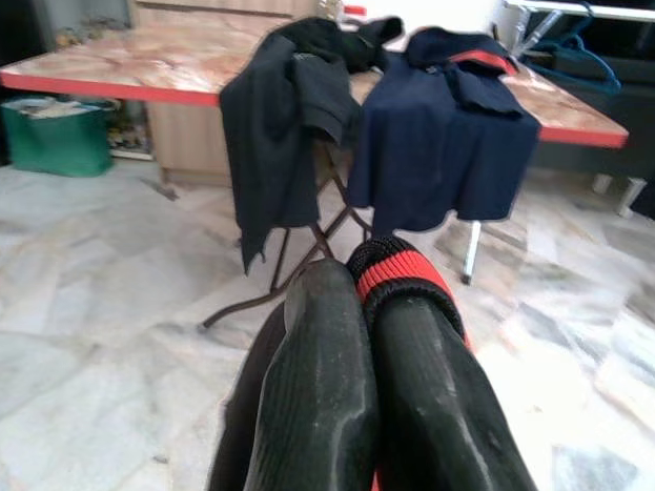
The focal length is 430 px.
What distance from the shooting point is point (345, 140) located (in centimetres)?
56.1

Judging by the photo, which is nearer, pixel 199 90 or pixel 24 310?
pixel 199 90

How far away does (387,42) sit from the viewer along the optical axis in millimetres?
706

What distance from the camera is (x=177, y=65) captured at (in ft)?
2.268

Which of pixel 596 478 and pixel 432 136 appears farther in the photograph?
pixel 596 478

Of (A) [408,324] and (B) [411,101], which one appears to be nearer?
(A) [408,324]

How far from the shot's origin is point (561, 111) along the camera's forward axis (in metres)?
0.674

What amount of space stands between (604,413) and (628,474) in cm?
15.5

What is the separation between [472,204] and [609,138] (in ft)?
0.737

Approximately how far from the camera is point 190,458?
2.851ft

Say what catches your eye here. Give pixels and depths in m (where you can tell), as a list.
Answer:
- navy jacket [439,139]: 0.554 m
- black jacket [283,130]: 0.531 m
- red band [401,273]
- counter [116,67]: 0.651 m

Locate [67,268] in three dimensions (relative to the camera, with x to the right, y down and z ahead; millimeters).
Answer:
(-803, 71, 1316)

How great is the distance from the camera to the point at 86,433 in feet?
2.926

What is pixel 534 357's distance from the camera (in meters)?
1.186

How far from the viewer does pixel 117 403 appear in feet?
3.134

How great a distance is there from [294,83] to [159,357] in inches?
31.99

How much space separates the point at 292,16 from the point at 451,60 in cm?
88.3

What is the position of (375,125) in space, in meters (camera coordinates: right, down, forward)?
(0.064, -0.159, 0.565)
